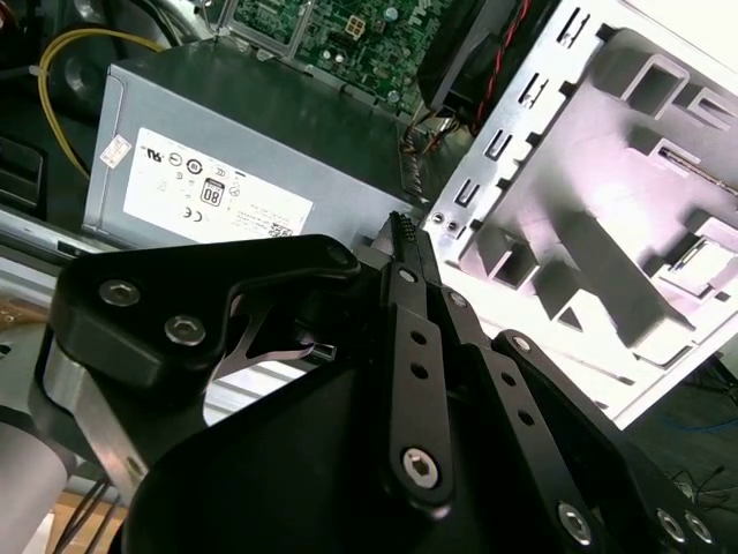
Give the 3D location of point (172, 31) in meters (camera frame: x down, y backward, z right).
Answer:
(-0.153, -0.287, -0.124)

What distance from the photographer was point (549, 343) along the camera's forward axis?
1.456ft

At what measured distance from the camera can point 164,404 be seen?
7.5 cm

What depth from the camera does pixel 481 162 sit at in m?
0.18

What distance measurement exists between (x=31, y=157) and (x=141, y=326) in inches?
7.10

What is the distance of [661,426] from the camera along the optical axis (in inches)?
68.47

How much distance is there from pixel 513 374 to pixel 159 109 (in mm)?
168

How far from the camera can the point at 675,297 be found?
0.40 meters

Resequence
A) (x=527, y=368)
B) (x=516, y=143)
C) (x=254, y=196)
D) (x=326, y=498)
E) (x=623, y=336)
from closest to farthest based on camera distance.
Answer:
(x=326, y=498)
(x=527, y=368)
(x=516, y=143)
(x=254, y=196)
(x=623, y=336)

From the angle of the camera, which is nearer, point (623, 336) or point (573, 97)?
point (623, 336)

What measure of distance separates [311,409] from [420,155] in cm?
20.9

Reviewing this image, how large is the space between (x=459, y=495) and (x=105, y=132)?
0.19 metres

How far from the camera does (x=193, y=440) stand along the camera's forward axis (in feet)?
0.21

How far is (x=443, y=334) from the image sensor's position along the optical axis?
0.12 meters

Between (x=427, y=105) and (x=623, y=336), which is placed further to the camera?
(x=623, y=336)

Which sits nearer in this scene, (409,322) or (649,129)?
(409,322)

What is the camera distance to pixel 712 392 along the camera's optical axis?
1.65 meters

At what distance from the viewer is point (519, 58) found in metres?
0.16

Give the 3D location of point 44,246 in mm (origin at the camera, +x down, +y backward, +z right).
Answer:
(-12, -208, -149)

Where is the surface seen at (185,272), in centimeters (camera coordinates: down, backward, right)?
(0.0, -9.0, -3.6)

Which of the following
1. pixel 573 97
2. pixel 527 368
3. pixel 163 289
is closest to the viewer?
pixel 163 289

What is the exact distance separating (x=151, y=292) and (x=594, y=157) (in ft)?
1.13

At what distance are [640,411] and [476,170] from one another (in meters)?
0.45
